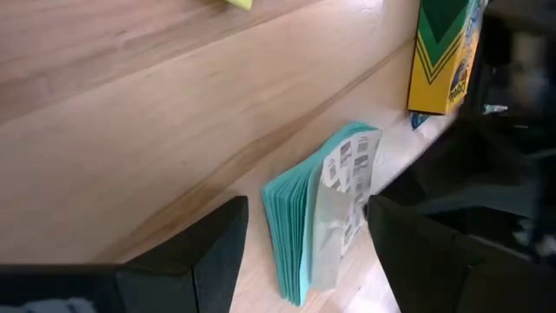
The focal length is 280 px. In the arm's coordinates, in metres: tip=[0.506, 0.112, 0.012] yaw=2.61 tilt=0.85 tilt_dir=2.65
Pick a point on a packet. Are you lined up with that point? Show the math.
Packet: at (321, 209)
Spot straight below the gripper: (285, 197)
Error right in the picture ≈ 0.018 m
Error up in the picture ≈ -0.010 m
Picture right, in the arm's axes = (cos(yaw), sin(yaw)) = (cos(2.61), sin(2.61)) = (-0.862, 0.507)
Picture up, in the arm's axes = (-sin(yaw), cos(yaw)) = (-0.507, -0.862)
Move = error right × picture right + error up × picture up = 0.018 × (-0.862, 0.507) + (-0.010) × (-0.507, -0.862) = (-0.010, 0.018) m
New position = tip + move = (0.506, 0.112) + (-0.010, 0.018) = (0.496, 0.130) m
Length of the move = √((-0.010)² + 0.018²) = 0.021 m
Lined up (within 0.02 m)? 0.021 ≥ 0.02, so no
